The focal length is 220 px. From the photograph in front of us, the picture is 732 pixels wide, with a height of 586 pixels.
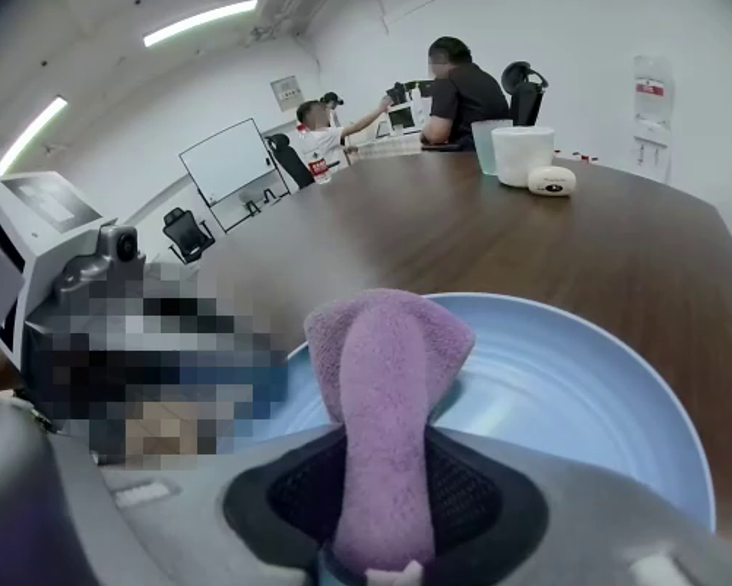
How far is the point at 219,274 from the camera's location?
1.482 feet

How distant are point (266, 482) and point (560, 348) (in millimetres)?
152

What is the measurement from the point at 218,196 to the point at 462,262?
404.9 centimetres

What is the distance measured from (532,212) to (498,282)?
0.16m

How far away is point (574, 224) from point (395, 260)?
0.736 feet

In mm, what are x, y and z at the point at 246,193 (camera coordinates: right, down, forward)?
(-1964, -1655, 3311)

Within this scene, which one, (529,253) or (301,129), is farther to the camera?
(301,129)

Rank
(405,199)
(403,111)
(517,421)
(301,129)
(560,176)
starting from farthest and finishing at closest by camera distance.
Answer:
(403,111) → (301,129) → (405,199) → (560,176) → (517,421)

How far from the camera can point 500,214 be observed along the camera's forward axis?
0.26 m

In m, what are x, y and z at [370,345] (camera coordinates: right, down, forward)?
(0.002, 0.024, 0.099)

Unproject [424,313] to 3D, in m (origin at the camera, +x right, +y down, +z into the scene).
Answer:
(0.029, 0.010, 0.108)

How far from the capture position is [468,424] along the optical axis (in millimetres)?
99

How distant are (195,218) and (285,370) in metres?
4.28

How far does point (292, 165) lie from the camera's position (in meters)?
1.93

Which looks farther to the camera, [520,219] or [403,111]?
[403,111]

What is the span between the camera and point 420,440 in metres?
0.08

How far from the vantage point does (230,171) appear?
10.033 ft

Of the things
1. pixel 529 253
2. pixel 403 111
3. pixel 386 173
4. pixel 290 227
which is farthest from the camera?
pixel 403 111

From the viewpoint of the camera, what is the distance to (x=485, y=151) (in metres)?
0.35

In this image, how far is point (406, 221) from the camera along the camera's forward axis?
12.46 inches

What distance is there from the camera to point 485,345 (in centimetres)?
12.4

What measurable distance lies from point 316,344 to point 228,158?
4.20m

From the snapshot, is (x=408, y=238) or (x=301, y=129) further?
(x=301, y=129)
